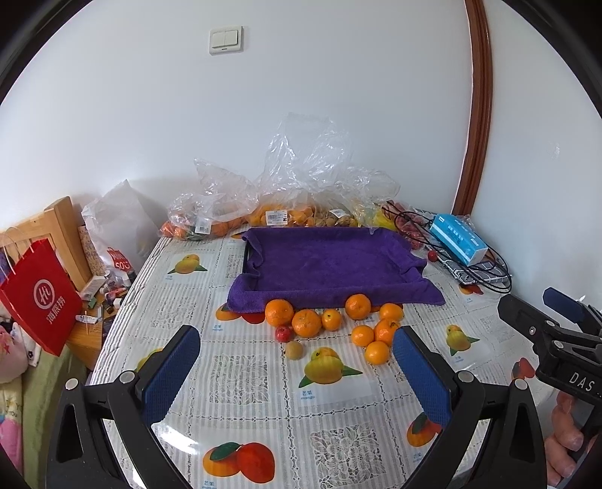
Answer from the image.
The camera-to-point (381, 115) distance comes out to 529 mm.
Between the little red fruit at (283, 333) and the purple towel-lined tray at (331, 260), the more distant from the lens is the purple towel-lined tray.
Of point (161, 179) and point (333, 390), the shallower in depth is point (333, 390).
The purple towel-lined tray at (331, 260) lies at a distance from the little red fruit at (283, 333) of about 213 mm.
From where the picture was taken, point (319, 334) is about 332 mm away.
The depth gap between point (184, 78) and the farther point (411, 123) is 124 mm.
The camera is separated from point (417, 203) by 702 mm.
